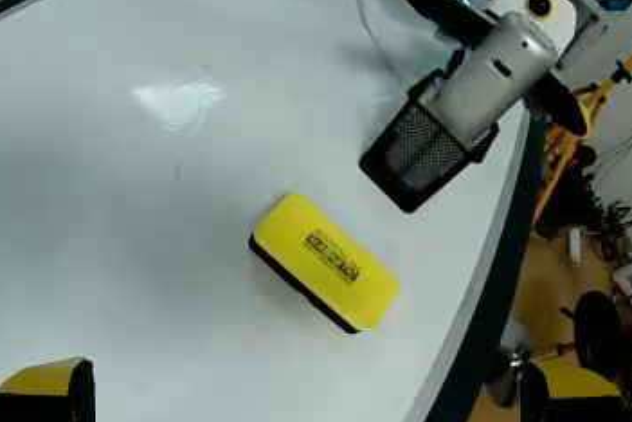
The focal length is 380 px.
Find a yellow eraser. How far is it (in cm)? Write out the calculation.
Pixel: (305, 247)
Edges: (269, 214), (382, 315)
Size in pixels = sqrt((382 - 269)^2 + (315 - 214)^2) = 152 px
Real size ≈ 10.9 cm
Distance from the camera = focal length * real size / size in pixels = 380 * 10.9 / 152 = 27.2 cm
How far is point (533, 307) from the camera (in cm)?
148.7
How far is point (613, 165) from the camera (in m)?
1.928
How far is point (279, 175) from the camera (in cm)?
31.9
